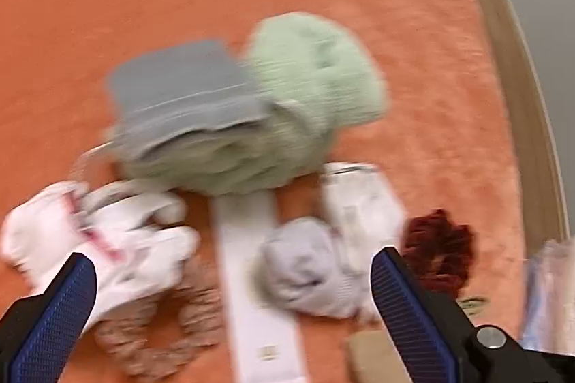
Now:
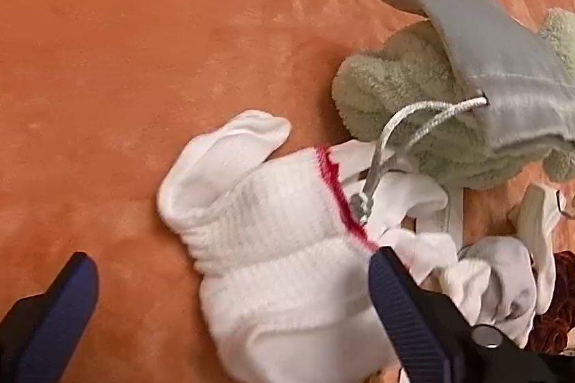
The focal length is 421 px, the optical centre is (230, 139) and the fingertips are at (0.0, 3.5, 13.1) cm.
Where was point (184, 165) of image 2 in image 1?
[9, 225]
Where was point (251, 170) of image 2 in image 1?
[35, 217]
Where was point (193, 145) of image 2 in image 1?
[13, 212]
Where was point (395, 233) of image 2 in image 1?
[123, 236]
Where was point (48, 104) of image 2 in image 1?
out of view
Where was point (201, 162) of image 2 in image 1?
[18, 221]
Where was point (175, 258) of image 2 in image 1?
[20, 280]
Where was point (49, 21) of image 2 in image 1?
out of view
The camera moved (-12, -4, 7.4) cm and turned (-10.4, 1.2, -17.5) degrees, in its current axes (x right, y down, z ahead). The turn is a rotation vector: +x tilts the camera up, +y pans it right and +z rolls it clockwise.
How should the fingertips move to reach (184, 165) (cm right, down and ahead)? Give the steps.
In image 1: (9, 225)
Lens distortion: too large to triangulate
Depth by eye ≈ 14.2 cm
Right of the camera = (x - centre x) × depth / focal length = (184 - 230) × 14.2 / 421 = -1.6 cm
Down from the camera = (y - centre y) × depth / focal length = (165 - 139) × 14.2 / 421 = 0.9 cm
Offset = (right, down, depth) - fingertips = (-1.6, 0.9, 14.2) - (0.0, 3.5, 13.1) = (-1.6, -2.6, 1.1) cm
Between the fingers? no
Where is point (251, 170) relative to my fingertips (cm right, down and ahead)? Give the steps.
In image 1: (35, 217)
Lens distortion: too large to triangulate
Depth by eye ≈ 13.6 cm
Right of the camera = (x - centre x) × depth / focal length = (251 - 230) × 13.6 / 421 = 0.7 cm
Down from the camera = (y - centre y) × depth / focal length = (170 - 139) × 13.6 / 421 = 1.0 cm
Offset = (right, down, depth) - fingertips = (0.7, 1.0, 13.6) - (0.0, 3.5, 13.1) = (0.7, -2.5, 0.5) cm
Between the fingers? no
